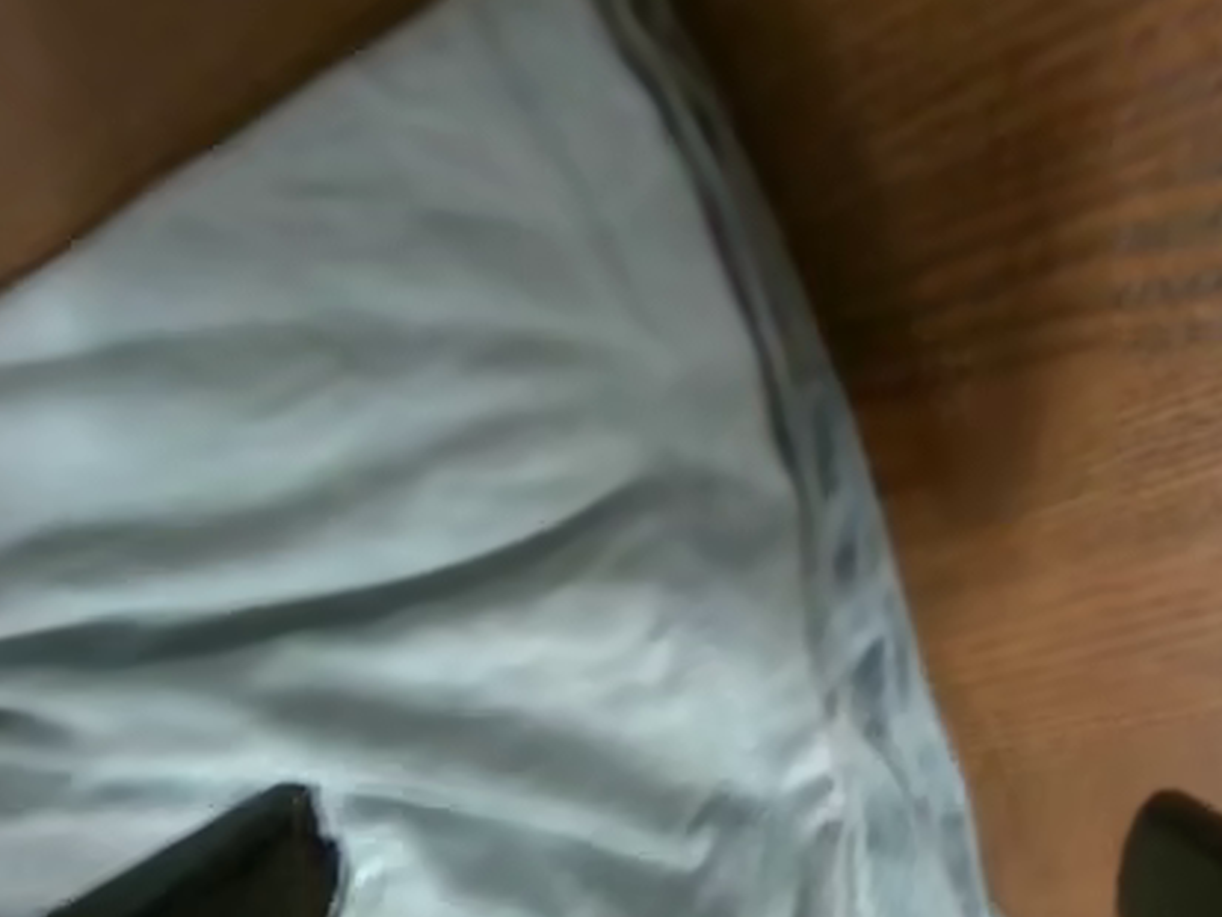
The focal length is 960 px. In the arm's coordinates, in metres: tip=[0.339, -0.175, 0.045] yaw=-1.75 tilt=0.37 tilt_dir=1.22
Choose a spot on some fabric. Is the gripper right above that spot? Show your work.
Fabric: pixel (356, 501)
Going straight down, the gripper lands at: (855, 601)
Offset right in the picture ≈ -0.093 m
Offset up in the picture ≈ 0.001 m
Picture right, in the arm's axes = (cos(yaw), sin(yaw)) = (cos(-1.75), sin(-1.75)) = (-0.178, -0.984)
Picture up, in the arm's axes = (-sin(yaw), cos(yaw)) = (0.984, -0.178)
Move = offset right × picture right + offset up × picture up = -0.093 × (-0.178, -0.984) + 0.001 × (0.984, -0.178) = (0.018, 0.091) m
New position = tip + move = (0.339, -0.175) + (0.018, 0.091) = (0.357, -0.084) m
Length of the move = √(0.018² + 0.091²) = 0.093 m
Lined up (within 0.02 m)? 0.093 ≥ 0.02, so no
